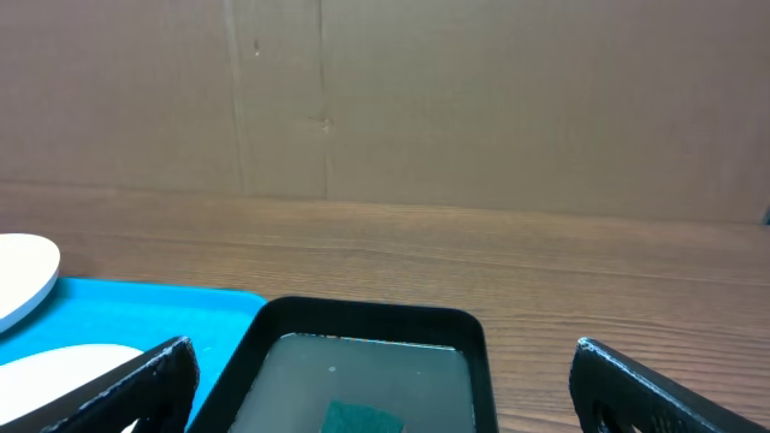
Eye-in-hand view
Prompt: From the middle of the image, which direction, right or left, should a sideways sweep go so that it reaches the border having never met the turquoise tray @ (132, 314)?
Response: right

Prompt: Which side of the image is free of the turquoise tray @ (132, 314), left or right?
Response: right

